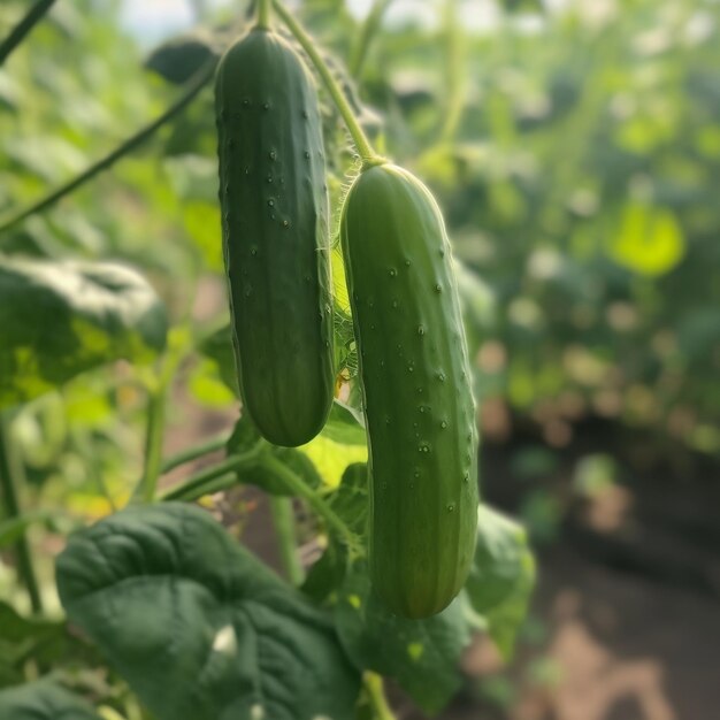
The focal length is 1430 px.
Check whether the green stem located at column 153, row 443 lies at a greater depth than the cucumber located at column 413, row 392. Answer: yes
How far is point column 255, row 198 from me, looking through this camera? Answer: 48.3 cm
What is the depth value of the large green leaf located at column 500, row 576? Answer: 63.6 cm
how far the large green leaf located at column 500, row 576 from point column 8, row 382 Answer: 23.6 cm
How much distance separates the camera from point column 198, row 487? Answer: 63.0 cm
Please report the distance between the lens and point column 397, row 596. Answer: 47.4 cm
Find the real distance, not the image one, between the cucumber located at column 413, row 392 and the green stem located at column 153, row 443. Answer: 21.8 cm
Let me know the depth of point column 8, row 382. Answer: 63.9 cm
